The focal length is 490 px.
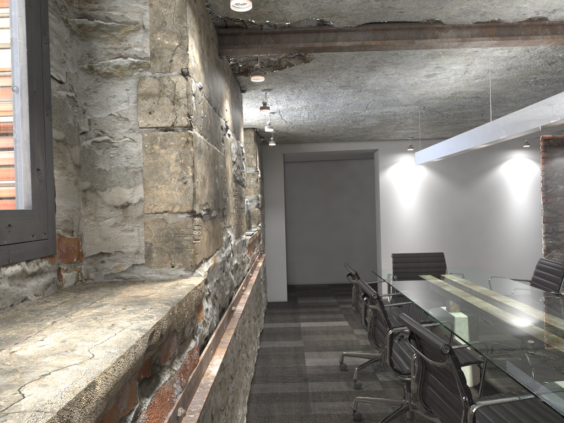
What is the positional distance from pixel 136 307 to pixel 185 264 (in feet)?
1.47

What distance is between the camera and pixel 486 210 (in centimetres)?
660

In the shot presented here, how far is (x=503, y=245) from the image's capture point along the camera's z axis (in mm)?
6606

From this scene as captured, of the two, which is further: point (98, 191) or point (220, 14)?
point (220, 14)

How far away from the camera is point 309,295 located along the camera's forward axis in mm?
7034

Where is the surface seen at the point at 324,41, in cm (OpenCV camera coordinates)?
(21, -83, 238)

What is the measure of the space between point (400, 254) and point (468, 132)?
65.8 inches

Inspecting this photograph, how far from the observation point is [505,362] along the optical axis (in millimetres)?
1776

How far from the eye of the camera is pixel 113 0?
5.18 ft

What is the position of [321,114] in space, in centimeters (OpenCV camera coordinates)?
(37, -91, 461)

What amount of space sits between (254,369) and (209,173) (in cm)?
244

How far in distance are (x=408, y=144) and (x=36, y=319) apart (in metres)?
5.87

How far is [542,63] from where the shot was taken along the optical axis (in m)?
3.07

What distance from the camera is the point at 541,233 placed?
660 centimetres

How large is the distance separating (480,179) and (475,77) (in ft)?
11.6

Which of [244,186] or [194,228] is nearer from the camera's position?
[194,228]

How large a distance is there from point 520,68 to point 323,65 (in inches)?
51.8

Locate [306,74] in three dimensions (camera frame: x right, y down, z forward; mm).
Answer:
(159, -889, 3173)

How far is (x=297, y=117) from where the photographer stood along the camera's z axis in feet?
15.4

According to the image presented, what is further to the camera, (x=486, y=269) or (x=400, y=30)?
(x=486, y=269)

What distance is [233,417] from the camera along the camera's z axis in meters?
2.43

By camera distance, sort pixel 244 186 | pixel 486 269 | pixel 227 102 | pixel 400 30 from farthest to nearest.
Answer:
pixel 486 269 > pixel 244 186 > pixel 227 102 > pixel 400 30

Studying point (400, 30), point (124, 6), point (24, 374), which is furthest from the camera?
point (400, 30)
